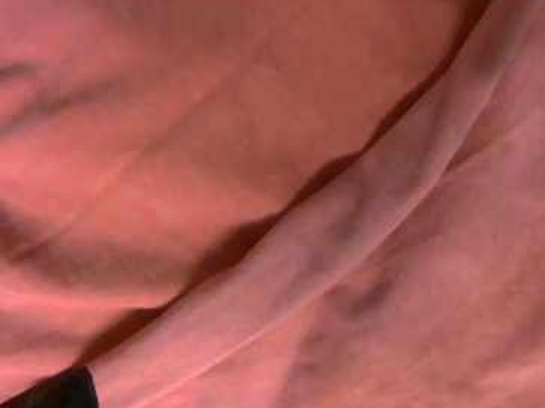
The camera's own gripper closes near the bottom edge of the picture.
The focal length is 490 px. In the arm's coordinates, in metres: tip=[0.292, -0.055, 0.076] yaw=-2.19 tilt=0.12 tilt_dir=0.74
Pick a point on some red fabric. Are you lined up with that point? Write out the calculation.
Red fabric: at (327, 192)
Where the gripper would land: (358, 243)
Error right in the image ≈ -0.012 m
Error up in the image ≈ 0.013 m
Image right, in the arm's axes = (cos(yaw), sin(yaw)) = (cos(-2.19), sin(-2.19)) = (-0.580, -0.814)
Image up, in the arm's axes = (-sin(yaw), cos(yaw)) = (0.814, -0.580)
Move = error right × image right + error up × image up = -0.012 × (-0.580, -0.814) + 0.013 × (0.814, -0.580) = (0.018, 0.002) m
Target = tip + move = (0.292, -0.055) + (0.018, 0.002) = (0.310, -0.053) m
Distance to move = √(0.018² + 0.002²) = 0.018 m
Lined up (within 0.02 m)? 0.018 < 0.02, so yes
